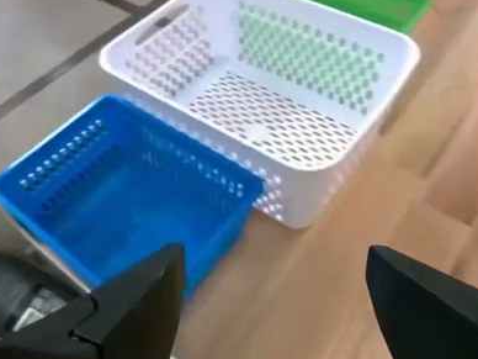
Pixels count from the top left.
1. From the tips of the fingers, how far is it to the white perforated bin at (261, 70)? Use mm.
308 mm.
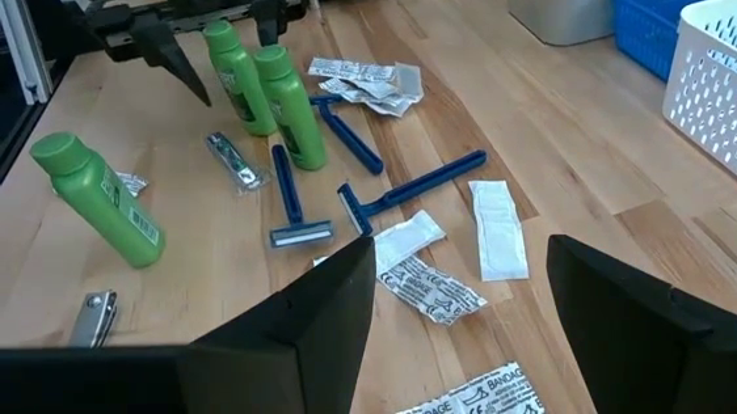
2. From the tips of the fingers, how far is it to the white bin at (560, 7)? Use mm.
382 mm.
